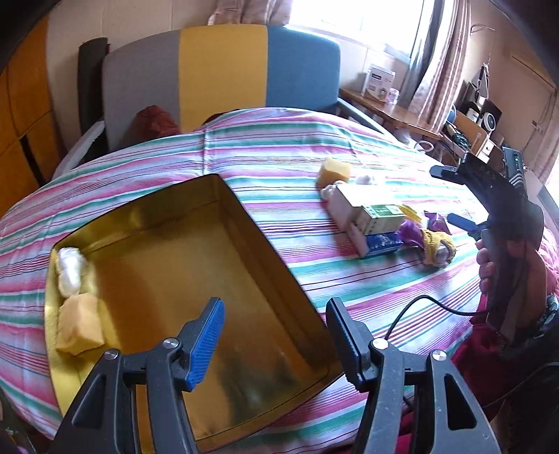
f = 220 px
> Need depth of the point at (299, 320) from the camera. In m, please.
0.209 m
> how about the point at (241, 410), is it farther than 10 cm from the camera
yep
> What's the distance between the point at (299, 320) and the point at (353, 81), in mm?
1510 mm
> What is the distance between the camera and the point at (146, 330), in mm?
187 mm
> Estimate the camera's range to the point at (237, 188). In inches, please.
13.2 in
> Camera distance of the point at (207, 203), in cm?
29.5 cm
